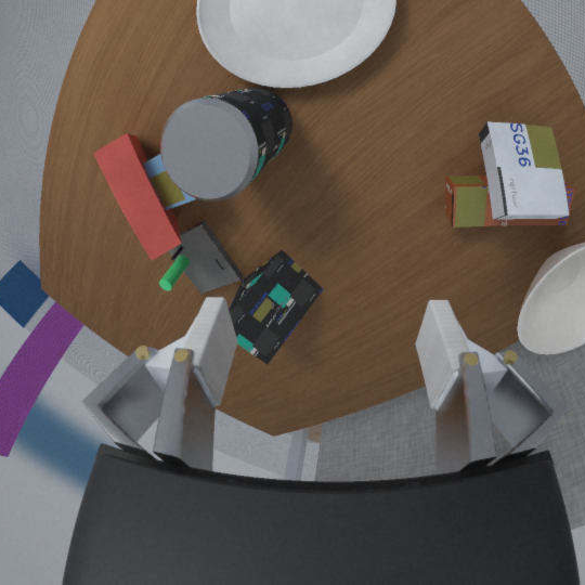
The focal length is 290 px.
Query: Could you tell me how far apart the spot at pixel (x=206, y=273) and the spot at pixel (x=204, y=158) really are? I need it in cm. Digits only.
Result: 22.3
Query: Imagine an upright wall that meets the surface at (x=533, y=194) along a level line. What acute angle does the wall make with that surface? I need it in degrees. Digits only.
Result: 55
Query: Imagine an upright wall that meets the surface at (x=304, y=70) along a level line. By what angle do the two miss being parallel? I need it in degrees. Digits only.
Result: 61
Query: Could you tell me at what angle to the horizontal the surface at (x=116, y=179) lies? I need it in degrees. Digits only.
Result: 37
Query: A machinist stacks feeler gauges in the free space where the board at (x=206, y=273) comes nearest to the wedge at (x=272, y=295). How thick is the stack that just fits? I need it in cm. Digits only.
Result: 0.5
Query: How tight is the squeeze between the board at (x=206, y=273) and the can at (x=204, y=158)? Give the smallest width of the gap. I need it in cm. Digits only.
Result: 9.6
